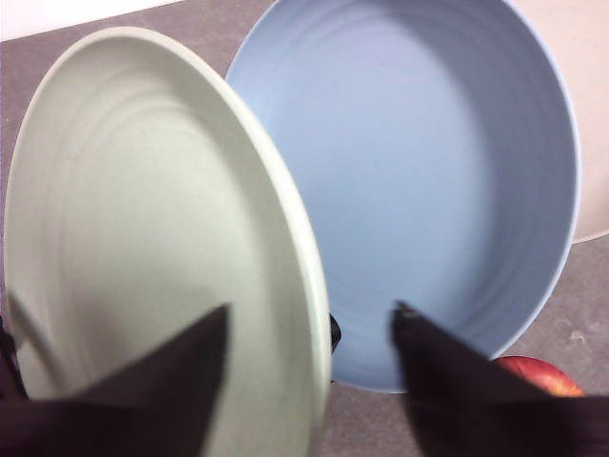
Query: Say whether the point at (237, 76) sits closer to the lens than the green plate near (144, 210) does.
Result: Nope.
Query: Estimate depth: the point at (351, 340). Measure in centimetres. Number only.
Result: 23.3
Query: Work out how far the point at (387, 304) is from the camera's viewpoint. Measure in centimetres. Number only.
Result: 22.4
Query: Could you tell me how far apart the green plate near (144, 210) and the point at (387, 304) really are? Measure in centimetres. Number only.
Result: 12.7
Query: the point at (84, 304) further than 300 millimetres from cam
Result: Nope.
